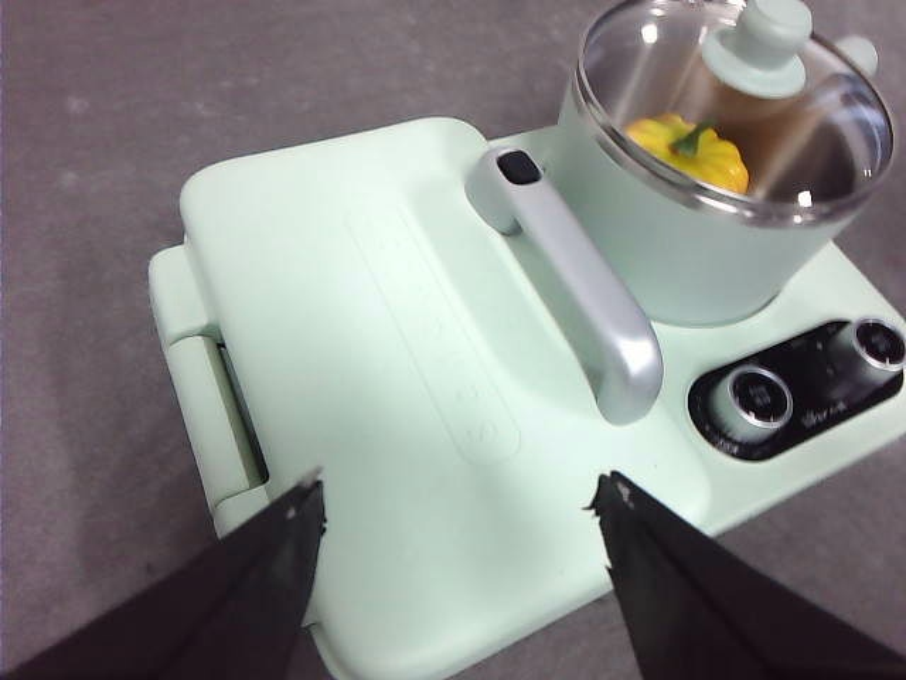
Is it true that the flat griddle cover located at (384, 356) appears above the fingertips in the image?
yep
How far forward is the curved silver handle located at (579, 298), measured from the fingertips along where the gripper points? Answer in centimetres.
14.7
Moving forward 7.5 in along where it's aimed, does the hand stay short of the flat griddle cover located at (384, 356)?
nope
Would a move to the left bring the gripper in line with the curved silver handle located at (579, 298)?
nope
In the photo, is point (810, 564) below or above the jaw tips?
below
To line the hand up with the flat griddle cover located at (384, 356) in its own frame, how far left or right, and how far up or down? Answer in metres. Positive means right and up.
-0.035, -0.032
